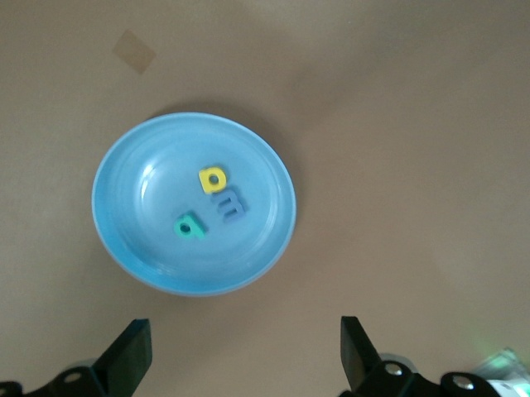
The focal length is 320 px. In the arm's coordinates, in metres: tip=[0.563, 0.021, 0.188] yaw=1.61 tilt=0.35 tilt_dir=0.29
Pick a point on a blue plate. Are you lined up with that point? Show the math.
Blue plate: at (188, 239)
Where the gripper would land: (240, 187)
Error right in the image ≈ -0.059 m
Error up in the image ≈ -0.058 m
Image right, in the arm's axes = (cos(yaw), sin(yaw)) = (cos(1.61), sin(1.61)) = (-0.039, 0.999)
Image up, in the arm's axes = (-sin(yaw), cos(yaw)) = (-0.999, -0.039)
Move = error right × image right + error up × image up = -0.059 × (-0.039, 0.999) + (-0.058) × (-0.999, -0.039) = (0.060, -0.057) m
Goal = tip + move = (0.563, 0.021) + (0.060, -0.057) = (0.623, -0.036) m
Length of the move = √(0.060² + (-0.057)²) = 0.083 m
Lined up (within 0.02 m)? 0.083 ≥ 0.02, so no
